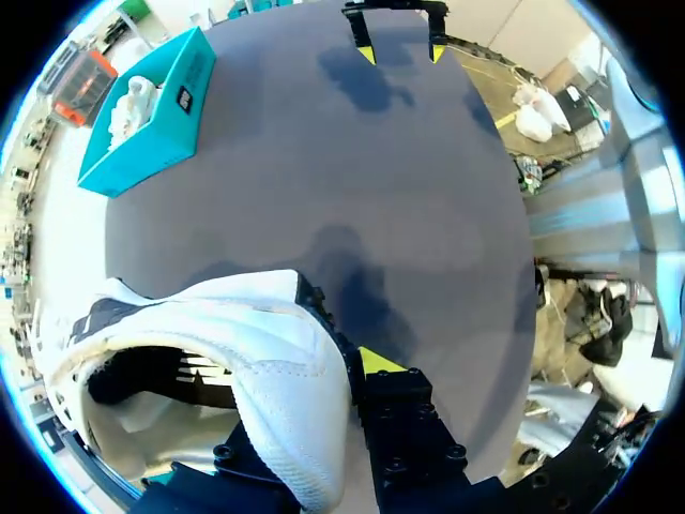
Find the distance between pixel (240, 96) and the camera.
34.7 cm.
Checking: how far is pixel (153, 191) from pixel (510, 124)?
212.6 cm.
Say how far pixel (182, 161) is from pixel (240, 96).
18.0 cm.
Pixel (182, 161) is how far from the camera?
34.1 cm.
How far is pixel (531, 263) from me, looking through this camera?
34.3 cm.
